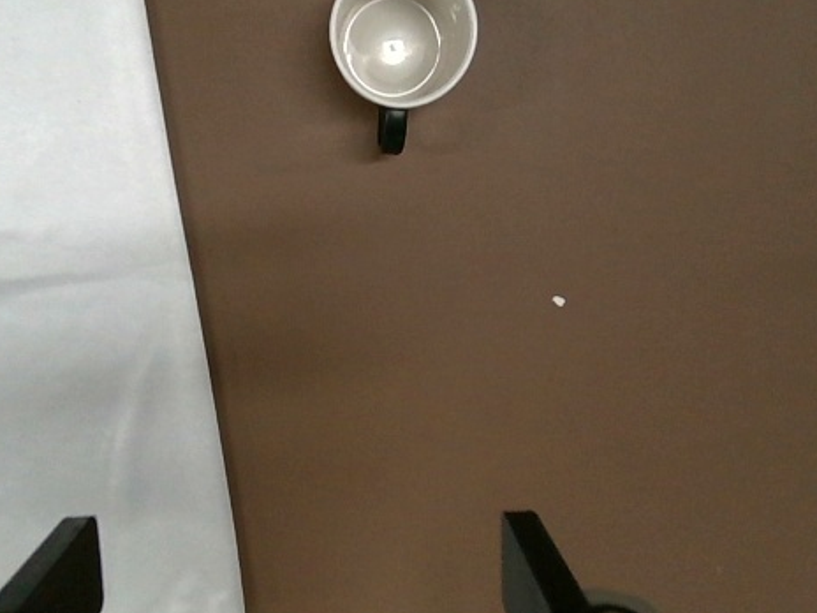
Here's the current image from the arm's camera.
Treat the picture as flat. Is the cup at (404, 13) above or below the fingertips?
The cup at (404, 13) appears above the fingertips in the picture.
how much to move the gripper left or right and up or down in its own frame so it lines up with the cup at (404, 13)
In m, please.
You'd move 0.057m to the right and 0.217m up.
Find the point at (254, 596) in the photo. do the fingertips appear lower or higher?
In the photo, the fingertips appear higher than the point at (254, 596).
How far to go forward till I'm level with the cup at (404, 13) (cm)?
Still 38.0cm.
